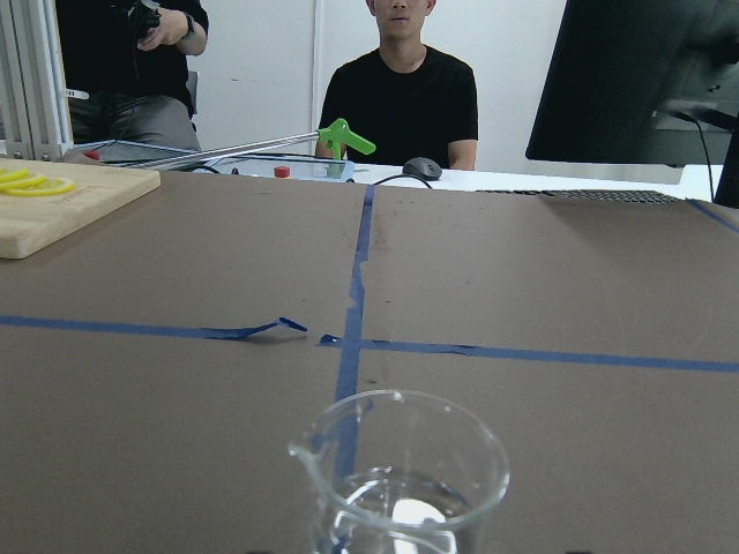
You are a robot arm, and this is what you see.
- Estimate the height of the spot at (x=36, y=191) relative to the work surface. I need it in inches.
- Its height is 0.8 inches.
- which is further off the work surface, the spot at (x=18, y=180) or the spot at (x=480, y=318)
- The spot at (x=18, y=180) is higher.
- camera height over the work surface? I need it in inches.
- It's 6.0 inches up.
